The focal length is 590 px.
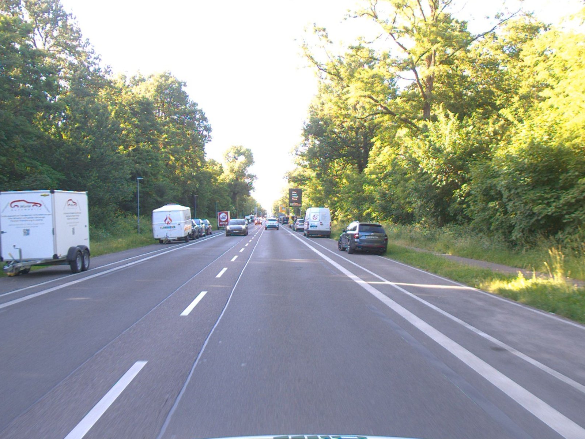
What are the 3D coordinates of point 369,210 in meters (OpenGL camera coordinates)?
(7.74, 0.84, -59.68)

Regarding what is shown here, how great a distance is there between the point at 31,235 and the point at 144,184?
59.7 m

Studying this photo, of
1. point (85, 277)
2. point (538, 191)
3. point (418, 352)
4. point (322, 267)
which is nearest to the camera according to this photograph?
point (418, 352)

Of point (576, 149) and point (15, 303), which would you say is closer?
point (15, 303)

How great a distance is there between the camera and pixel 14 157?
34.1 meters

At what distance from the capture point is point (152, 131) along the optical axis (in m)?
74.5

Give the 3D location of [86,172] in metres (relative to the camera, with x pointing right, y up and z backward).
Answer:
(-14.00, 3.04, -39.97)

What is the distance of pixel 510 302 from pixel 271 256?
13.0 metres

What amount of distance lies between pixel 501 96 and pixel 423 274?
3203cm

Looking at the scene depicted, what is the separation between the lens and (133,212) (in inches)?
2708

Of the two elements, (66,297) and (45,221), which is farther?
(45,221)

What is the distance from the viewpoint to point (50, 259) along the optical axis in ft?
54.6

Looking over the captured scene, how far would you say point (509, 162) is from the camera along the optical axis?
75.6ft

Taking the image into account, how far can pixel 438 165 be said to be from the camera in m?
32.5

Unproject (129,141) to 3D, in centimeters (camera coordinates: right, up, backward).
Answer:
(-1797, 814, -6485)

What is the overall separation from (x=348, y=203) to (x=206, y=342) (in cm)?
6353

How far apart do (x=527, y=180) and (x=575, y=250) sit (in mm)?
4716

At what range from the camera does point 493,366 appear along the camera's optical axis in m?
6.36

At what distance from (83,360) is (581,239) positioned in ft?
60.4

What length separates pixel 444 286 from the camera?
13.7 meters

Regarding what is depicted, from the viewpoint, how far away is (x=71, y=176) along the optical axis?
38.0 metres

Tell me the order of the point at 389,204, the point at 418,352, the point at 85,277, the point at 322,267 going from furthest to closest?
1. the point at 389,204
2. the point at 322,267
3. the point at 85,277
4. the point at 418,352

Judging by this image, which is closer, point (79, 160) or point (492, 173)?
point (492, 173)
